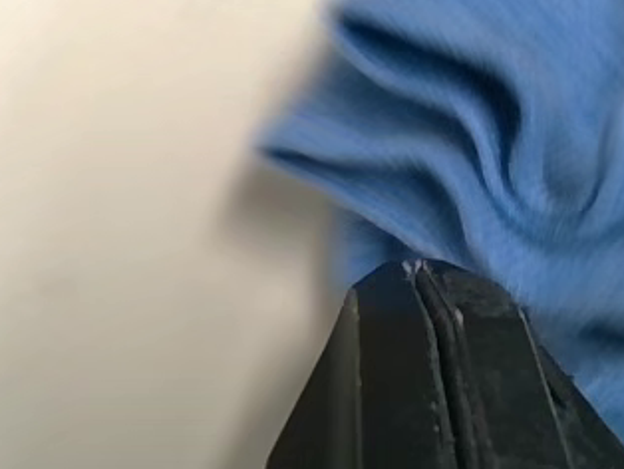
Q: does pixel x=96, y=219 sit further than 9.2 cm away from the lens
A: yes
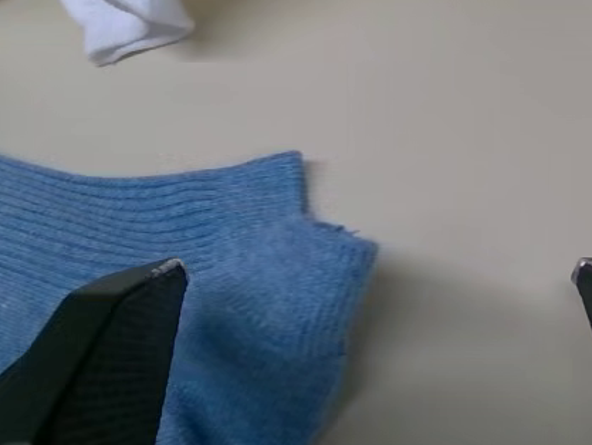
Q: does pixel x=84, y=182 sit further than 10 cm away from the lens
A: yes
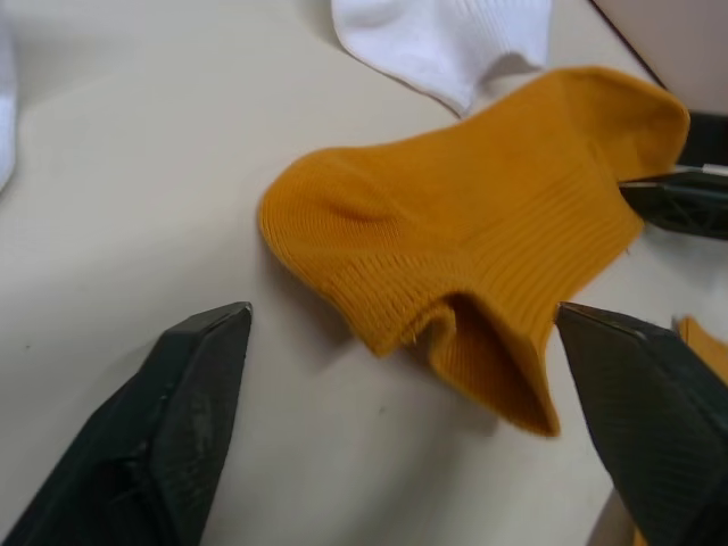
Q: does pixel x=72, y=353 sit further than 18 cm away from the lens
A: no
